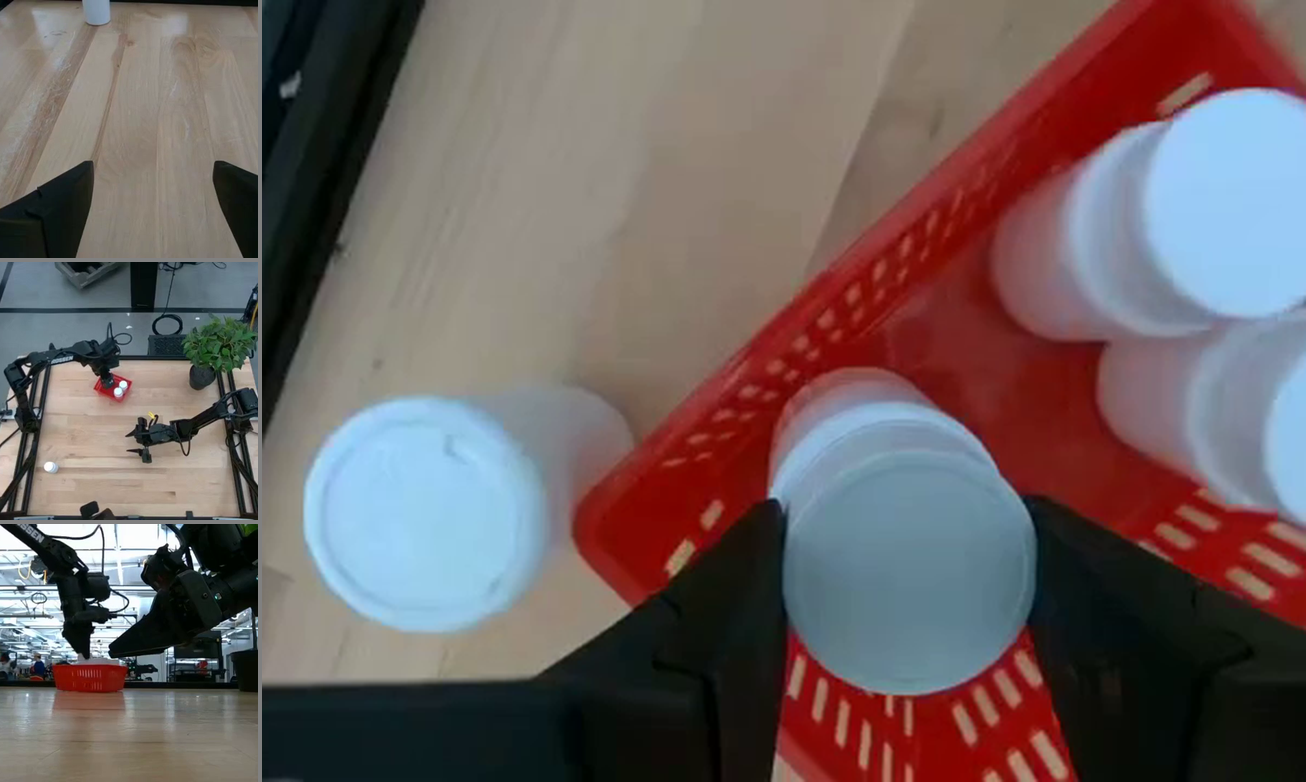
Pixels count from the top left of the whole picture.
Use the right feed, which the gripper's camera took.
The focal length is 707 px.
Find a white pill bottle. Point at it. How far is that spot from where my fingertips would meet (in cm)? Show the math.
Where the fingertips would meet: pixel (896, 521), depth ~ 11.0 cm
White pill bottle: pixel (907, 541), depth ~ 8.9 cm
Ahead = object depth - fingertip depth = 8.9 - 11.0 = -2.1 cm
Right of the fingertips ~ -0.1 cm
Down from the fingertips ~ -0.1 cm
Distance = sqrt(ahead**2 + right**2 + down**2) = sqrt((-2.1)**2 + (-0.1)**2 + (-0.1)**2) = 2.1 cm
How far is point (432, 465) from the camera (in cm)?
11.1
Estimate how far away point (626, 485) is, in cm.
12.7
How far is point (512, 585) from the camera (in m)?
0.12
